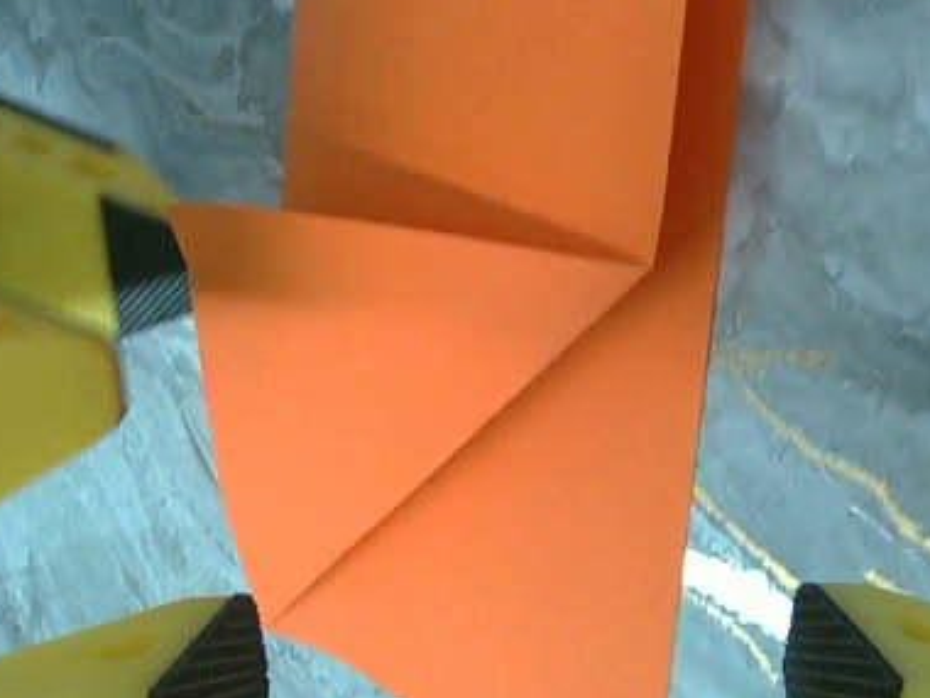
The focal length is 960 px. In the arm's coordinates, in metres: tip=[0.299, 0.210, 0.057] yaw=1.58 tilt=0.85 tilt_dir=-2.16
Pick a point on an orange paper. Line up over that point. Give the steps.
Orange paper: pixel (453, 346)
Going straight down, the gripper lands at: (756, 537)
Gap right in the image ≈ -0.044 m
Gap up in the image ≈ 0.024 m
Image right, in the arm's axes = (cos(yaw), sin(yaw)) = (cos(1.58), sin(1.58)) = (-0.009, 1.000)
Image up, in the arm's axes = (-sin(yaw), cos(yaw)) = (-1.000, -0.009)
Move = gap right × image right + gap up × image up = -0.044 × (-0.009, 1.000) + 0.024 × (-1.000, -0.009) = (-0.024, -0.044) m
Goal = tip + move = (0.299, 0.210) + (-0.024, -0.044) = (0.275, 0.166) m
Length of the move = √((-0.024)² + (-0.044)²) = 0.050 m
Already lined up (within 0.02 m)? 0.050 ≥ 0.02, so no
